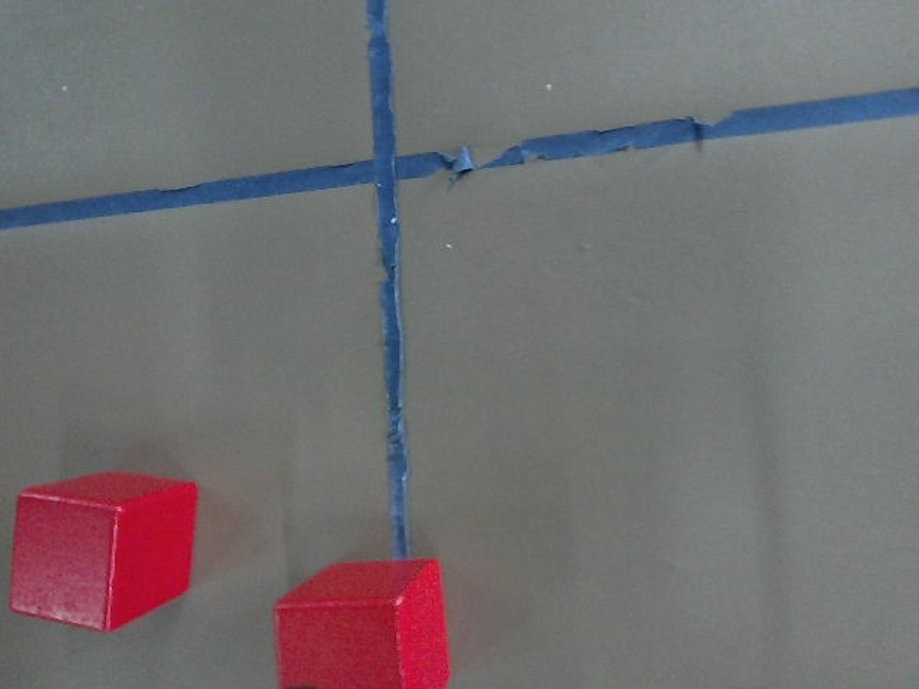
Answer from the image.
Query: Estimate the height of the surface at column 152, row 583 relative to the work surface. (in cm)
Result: It's 2.9 cm up.
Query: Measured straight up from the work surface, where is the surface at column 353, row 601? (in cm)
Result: Its height is 5.1 cm.
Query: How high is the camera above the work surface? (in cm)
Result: It's 26.9 cm up.
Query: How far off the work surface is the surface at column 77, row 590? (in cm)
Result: It's 5.2 cm up.
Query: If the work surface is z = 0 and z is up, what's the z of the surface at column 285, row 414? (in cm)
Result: Its height is 0.0 cm.
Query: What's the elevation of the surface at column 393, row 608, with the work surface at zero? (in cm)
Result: Its height is 5.2 cm.
